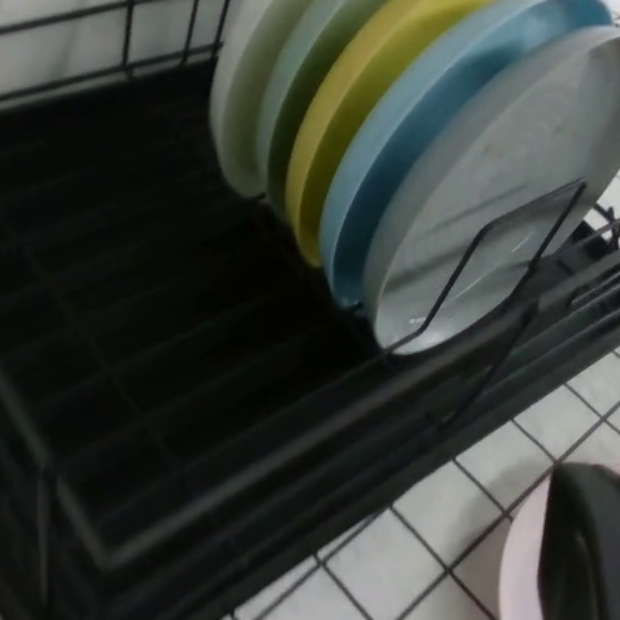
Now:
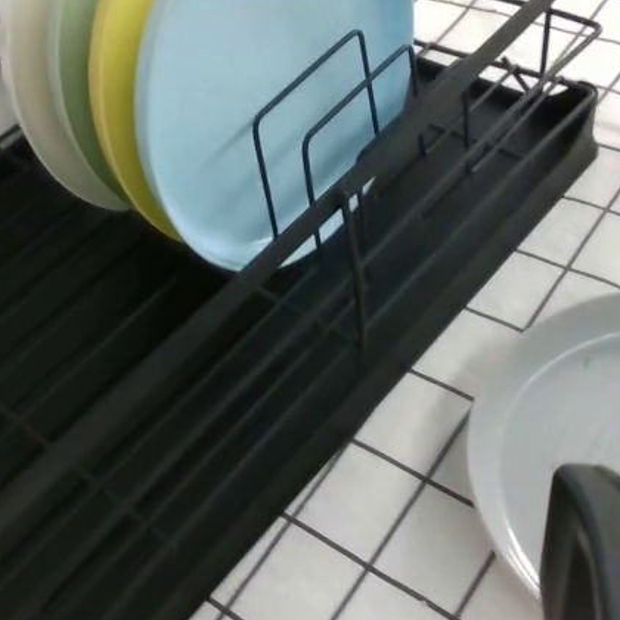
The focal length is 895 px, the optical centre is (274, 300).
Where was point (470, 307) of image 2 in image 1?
[516, 421]
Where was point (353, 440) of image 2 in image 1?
[391, 507]
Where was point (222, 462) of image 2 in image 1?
[277, 481]
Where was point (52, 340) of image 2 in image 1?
[136, 292]
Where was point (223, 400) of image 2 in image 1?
[291, 422]
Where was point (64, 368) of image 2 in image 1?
[142, 325]
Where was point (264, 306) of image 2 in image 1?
[341, 344]
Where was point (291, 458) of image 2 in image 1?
[341, 503]
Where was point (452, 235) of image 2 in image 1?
[524, 352]
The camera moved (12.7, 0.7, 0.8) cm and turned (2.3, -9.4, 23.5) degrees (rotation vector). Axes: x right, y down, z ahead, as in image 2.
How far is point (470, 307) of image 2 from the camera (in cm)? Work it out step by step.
Match in image 1: (516, 421)
Lens distortion: small
Without the rotation = (516, 421) rotated by (-2.3, 9.4, -23.5) degrees = (718, 321)
Disparity in x = 718 - 470 = 248 px
Pixels from centre = 718 - 274 = 444 px
Depth = (focal length * move right - pixels from centre * move ahead) / disparity = (895 * 12.7 - 444 * 0.8) / 248 = (11366.5 - 355.2) / 248 = 11011.3 / 248 = 44.4 cm
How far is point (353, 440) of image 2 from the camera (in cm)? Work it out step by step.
Match in image 1: (391, 507)
Lens distortion: small
Without the rotation = (391, 507) rotated by (-2.3, 9.4, -23.5) degrees = (628, 456)
Disparity in x = 628 - 353 = 275 px
Pixels from centre = 628 - 274 = 354 px
Depth = (focal length * move right - pixels from centre * move ahead) / disparity = (895 * 12.7 - 354 * 0.8) / 275 = (11366.5 - 283.2) / 275 = 11083.3 / 275 = 40.3 cm
